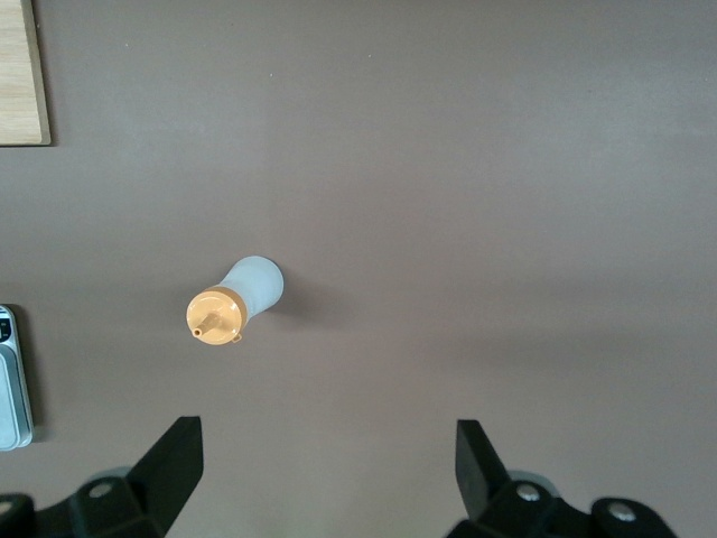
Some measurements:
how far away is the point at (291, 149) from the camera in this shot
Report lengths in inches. 20.8
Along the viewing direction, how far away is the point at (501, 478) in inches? 4.5
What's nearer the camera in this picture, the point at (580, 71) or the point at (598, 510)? point at (598, 510)
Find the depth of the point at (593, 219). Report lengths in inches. 21.1
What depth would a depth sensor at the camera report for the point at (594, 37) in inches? 19.6
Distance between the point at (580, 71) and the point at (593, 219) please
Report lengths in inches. 6.9
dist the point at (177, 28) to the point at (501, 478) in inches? 22.8
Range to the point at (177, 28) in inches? 19.9
